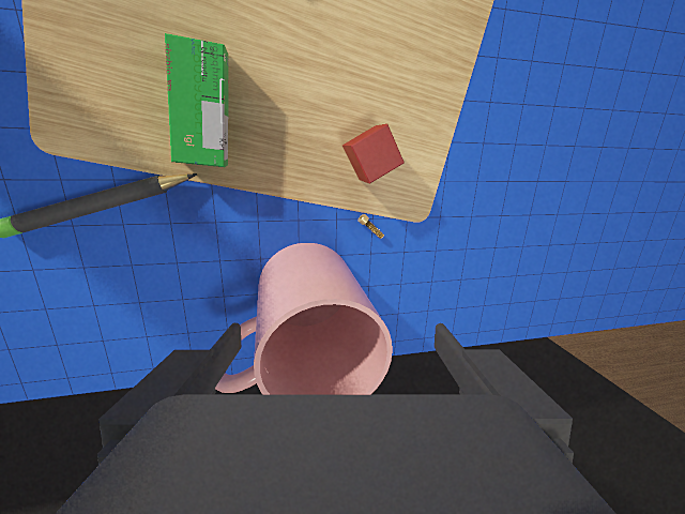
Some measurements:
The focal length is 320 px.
in-plane offset from the tool axis to the marker ... 15.4 cm left, 6.7 cm up
viewer distance to the bolt ... 24.8 cm
end effector tip to the box at (197, 101) distance ... 15.5 cm
hand-frame displacement to the block at (374, 153) ... 2.4 cm right, 9.9 cm up, 6.2 cm forward
TCP to the mug along tool axis ... 8.6 cm
